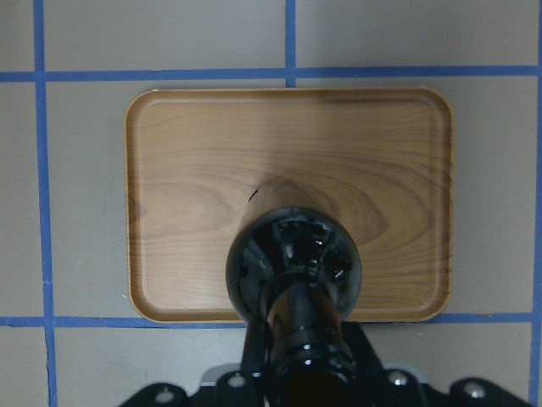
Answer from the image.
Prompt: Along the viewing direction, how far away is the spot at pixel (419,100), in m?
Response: 0.375m.

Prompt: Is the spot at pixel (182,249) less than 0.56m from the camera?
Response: Yes.

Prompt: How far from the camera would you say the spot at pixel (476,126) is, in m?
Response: 0.378m.

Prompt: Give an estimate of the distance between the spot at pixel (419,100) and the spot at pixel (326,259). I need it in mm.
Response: 254mm.

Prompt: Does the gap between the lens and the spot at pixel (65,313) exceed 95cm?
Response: No.

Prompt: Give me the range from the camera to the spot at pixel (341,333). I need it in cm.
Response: 14.8cm.

